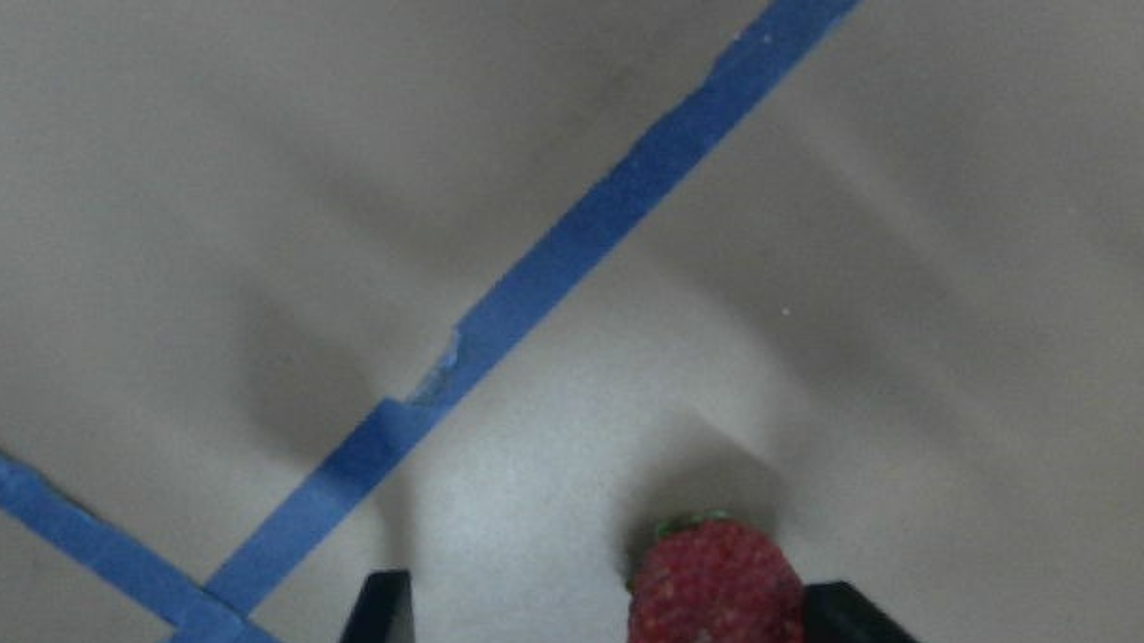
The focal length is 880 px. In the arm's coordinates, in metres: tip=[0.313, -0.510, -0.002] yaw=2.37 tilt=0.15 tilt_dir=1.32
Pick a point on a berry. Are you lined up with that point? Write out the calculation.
Berry: at (716, 606)
Where the gripper would land: (606, 608)
Gap right in the picture ~ 0.016 m
Gap up in the picture ~ 0.011 m
Picture right, in the arm's axes = (cos(yaw), sin(yaw)) = (cos(2.37), sin(2.37)) = (-0.717, 0.697)
Picture up, in the arm's axes = (-sin(yaw), cos(yaw)) = (-0.697, -0.717)
Move = gap right * picture right + gap up * picture up = 0.016 * (-0.717, 0.697) + 0.011 * (-0.697, -0.717) = (-0.019, 0.003) m
Target = tip + move = (0.313, -0.510) + (-0.019, 0.003) = (0.294, -0.507) m
Distance to move = sqrt((-0.019)**2 + 0.003**2) = 0.019 m
Lined up (within 0.02 m)? 0.019 < 0.02, so yes
